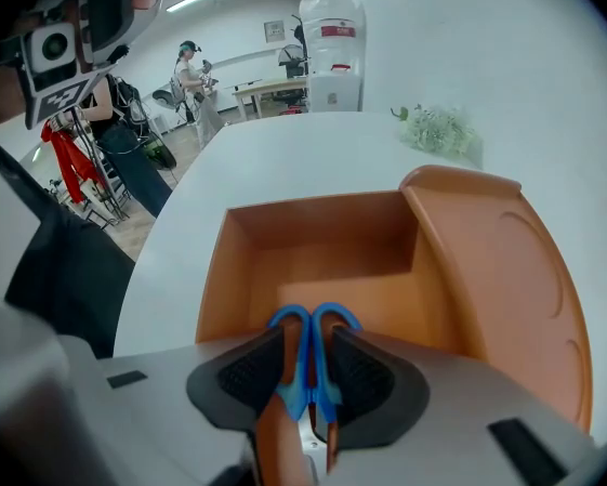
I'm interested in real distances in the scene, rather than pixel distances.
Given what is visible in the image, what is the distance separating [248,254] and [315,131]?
0.295 meters

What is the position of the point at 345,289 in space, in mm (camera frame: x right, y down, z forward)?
(33, 36, 122)

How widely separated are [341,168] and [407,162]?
11.4 cm

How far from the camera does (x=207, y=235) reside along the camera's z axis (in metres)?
0.165

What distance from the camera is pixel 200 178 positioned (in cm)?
23.4

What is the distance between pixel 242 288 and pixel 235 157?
24.4 centimetres

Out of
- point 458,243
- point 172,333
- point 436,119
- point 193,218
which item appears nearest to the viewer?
point 458,243

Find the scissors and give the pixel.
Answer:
[322,322]

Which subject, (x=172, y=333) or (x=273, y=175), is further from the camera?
(x=273, y=175)

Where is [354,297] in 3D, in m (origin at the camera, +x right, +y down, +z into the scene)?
(0.039, 0.041, 0.118)

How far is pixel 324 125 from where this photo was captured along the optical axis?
31.3 cm

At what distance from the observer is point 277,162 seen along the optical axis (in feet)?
0.765

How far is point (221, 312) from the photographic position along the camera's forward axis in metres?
0.088

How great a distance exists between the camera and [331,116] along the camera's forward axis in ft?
1.147

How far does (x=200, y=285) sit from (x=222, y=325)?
0.066m

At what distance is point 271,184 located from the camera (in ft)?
0.668

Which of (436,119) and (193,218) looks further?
(436,119)

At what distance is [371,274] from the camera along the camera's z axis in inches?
4.93

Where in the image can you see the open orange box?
(325, 255)
